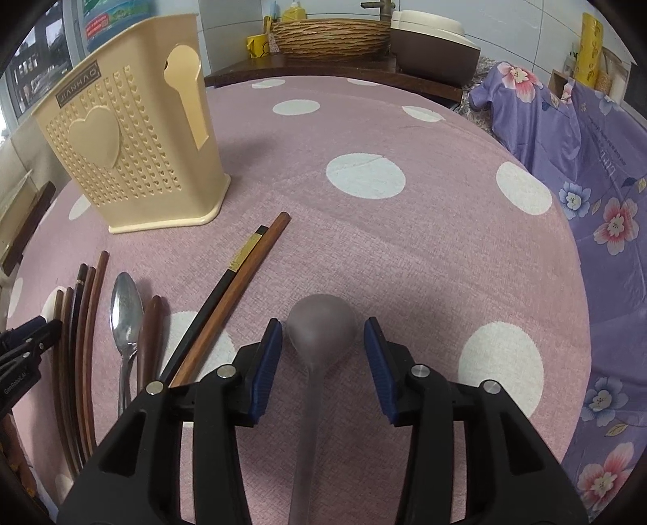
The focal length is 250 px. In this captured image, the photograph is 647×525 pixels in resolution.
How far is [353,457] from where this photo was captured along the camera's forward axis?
0.296 feet

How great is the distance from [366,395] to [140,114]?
197mm

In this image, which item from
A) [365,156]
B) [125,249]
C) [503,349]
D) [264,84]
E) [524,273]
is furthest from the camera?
[264,84]

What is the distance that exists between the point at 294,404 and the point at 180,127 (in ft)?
0.553

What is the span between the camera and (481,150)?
9.43 inches

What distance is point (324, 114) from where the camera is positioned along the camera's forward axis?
0.287 metres

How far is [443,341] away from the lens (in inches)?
4.80

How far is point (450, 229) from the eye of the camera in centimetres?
16.7

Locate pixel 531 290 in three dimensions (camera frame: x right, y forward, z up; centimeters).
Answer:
(15.4, 13.4, -2.1)

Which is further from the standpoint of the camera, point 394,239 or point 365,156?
point 365,156

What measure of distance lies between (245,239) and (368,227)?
8.6cm

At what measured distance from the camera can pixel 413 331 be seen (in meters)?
0.126

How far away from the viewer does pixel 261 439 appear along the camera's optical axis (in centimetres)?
9.6

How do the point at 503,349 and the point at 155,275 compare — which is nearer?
the point at 503,349

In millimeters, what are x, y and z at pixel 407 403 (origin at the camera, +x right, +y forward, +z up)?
(27, 66, -45)

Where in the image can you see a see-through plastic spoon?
(321, 327)

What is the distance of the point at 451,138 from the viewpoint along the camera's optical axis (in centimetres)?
25.2

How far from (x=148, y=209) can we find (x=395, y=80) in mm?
608
